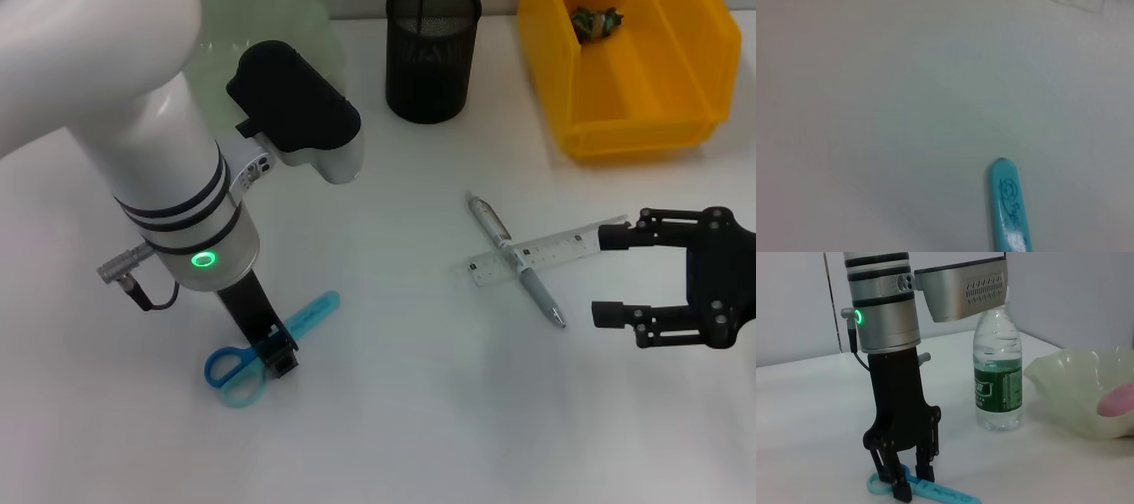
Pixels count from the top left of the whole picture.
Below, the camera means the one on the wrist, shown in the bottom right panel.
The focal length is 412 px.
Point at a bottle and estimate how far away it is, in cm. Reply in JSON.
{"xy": [997, 371], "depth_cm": 49.5}
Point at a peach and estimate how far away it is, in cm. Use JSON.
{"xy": [1117, 401], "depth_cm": 48.5}
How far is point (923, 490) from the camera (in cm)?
41.4
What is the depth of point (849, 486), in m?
0.443
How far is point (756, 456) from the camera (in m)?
0.520
